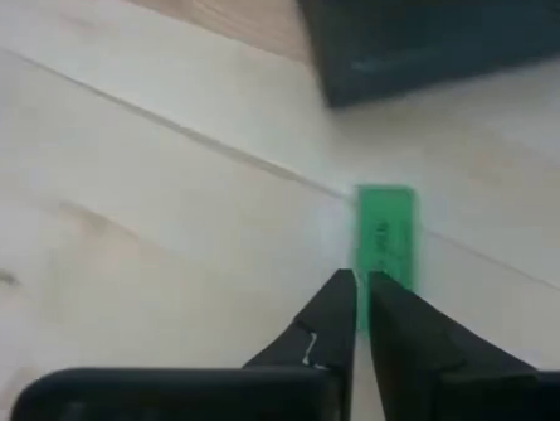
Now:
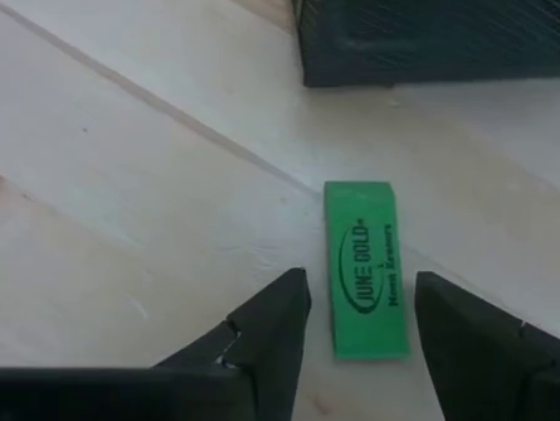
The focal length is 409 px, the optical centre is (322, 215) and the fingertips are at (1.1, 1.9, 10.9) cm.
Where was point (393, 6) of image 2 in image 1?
[395, 29]
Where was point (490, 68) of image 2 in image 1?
[492, 64]
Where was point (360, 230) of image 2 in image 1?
[382, 227]
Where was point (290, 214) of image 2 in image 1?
[328, 220]
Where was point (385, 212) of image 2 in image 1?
[402, 211]
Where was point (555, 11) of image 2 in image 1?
out of view
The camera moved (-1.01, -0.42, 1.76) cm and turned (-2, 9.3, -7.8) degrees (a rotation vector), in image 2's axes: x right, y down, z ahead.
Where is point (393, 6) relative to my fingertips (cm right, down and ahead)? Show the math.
Same point in image 1: (395, 29)
Lens distortion: small
Without the rotation = (395, 29) rotated by (2, -9.3, 7.8) degrees = (354, 23)
Shift in x = 354 - 393 = -39 px
Pixels from centre = 354 - 322 = 32 px
Depth = (focal length * move right - pixels from centre * move ahead) / shift = (409 * (-1.01) - 32 * 1.76) / (-39) = (-413.09 - 56.32) / (-39) = -469.41 / (-39) = 12.0 cm
Right of the camera = (x - centre x) * depth / focal length = (393 - 322) * 12.0 / 409 = 2.1 cm
Down from the camera = (y - centre y) * depth / focal length = (6 - 215) * 12.0 / 409 = -6.1 cm
Offset = (right, down, depth) - fingertips = (2.1, -6.1, 12.0) - (1.1, 1.9, 10.9) = (1.0, -8.0, 1.1) cm
Would the fingertips close on that exact spot? no
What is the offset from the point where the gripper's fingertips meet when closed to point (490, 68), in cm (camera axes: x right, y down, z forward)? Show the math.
Same point in image 1: (492, 64)
Lens distortion: small
Without the rotation = (492, 64) rotated by (2, -9.3, 7.8) degrees = (439, 76)
Shift in x = 439 - 490 = -51 px
Pixels from centre = 439 - 322 = 117 px
Depth = (focal length * move right - pixels from centre * move ahead) / shift = (409 * (-1.01) - 117 * 1.76) / (-51) = (-413.09 - 205.92) / (-51) = -619.01 / (-51) = 12.1 cm
Right of the camera = (x - centre x) * depth / focal length = (490 - 322) * 12.1 / 409 = 5.0 cm
Down from the camera = (y - centre y) * depth / focal length = (68 - 215) * 12.1 / 409 = -4.3 cm
Offset = (right, down, depth) - fingertips = (5.0, -4.3, 12.1) - (1.1, 1.9, 10.9) = (3.9, -6.2, 1.2) cm
Would the fingertips close on that exact spot? no
